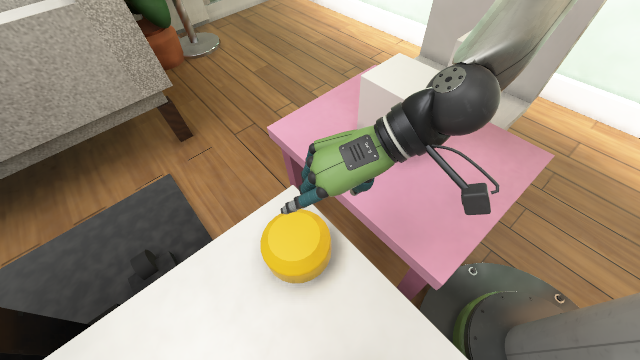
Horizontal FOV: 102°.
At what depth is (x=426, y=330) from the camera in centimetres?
45.5

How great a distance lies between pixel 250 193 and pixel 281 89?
0.759 metres

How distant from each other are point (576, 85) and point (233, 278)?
1.744 meters

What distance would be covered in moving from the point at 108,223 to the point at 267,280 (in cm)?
96.3

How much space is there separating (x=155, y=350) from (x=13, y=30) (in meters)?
1.016

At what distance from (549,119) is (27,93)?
2176mm

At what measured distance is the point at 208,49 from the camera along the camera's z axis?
6.225 feet

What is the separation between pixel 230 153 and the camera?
1.310 meters

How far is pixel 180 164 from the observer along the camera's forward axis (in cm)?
128.5

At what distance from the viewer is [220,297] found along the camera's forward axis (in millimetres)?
506

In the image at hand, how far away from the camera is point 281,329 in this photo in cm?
46.8

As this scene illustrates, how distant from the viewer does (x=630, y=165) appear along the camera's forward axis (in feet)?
3.715

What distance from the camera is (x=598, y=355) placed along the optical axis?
0.422 meters

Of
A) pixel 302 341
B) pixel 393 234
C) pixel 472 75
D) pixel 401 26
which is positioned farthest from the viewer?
pixel 401 26

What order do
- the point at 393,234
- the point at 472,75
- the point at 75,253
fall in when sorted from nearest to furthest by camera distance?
the point at 472,75
the point at 393,234
the point at 75,253

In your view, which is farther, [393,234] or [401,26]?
[401,26]

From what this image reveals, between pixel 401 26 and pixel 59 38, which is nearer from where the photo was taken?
pixel 59 38

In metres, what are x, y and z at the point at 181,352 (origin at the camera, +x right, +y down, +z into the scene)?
(-0.240, 0.299, 0.456)

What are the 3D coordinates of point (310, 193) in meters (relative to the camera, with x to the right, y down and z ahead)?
(-0.012, 0.017, 0.328)

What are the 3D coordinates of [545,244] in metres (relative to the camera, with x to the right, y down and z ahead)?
(0.817, 0.234, 0.952)

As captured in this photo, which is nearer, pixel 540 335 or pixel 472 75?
pixel 472 75

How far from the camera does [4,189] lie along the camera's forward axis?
125.5 cm

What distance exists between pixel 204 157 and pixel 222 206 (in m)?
0.325
